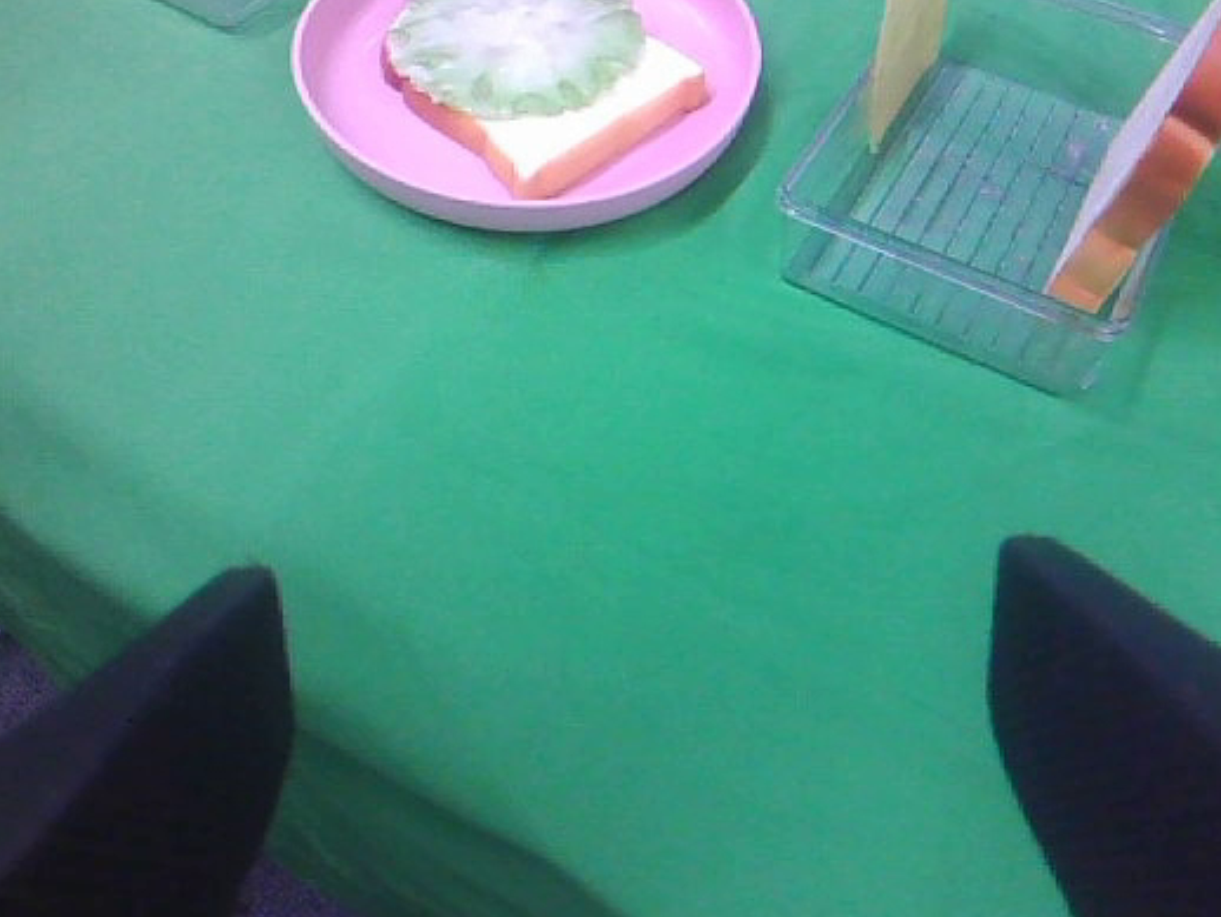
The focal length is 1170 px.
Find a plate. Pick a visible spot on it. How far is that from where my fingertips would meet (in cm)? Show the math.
Where the fingertips would meet: pixel (624, 633), depth ≈ 12.0 cm
Plate: pixel (687, 3), depth ≈ 56.8 cm
Ahead = object depth − fingertip depth = 56.8 − 12.0 = 44.8 cm
Right of the fingertips ≈ 3.1 cm
Down from the fingertips ≈ -18.7 cm
Straight-line distance = √(ahead² + right² + down²) = √(44.8² + 3.1² + (-18.7)²) = 48.6 cm
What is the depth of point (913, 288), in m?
0.45
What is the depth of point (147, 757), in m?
0.09
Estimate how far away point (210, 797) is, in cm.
9.9
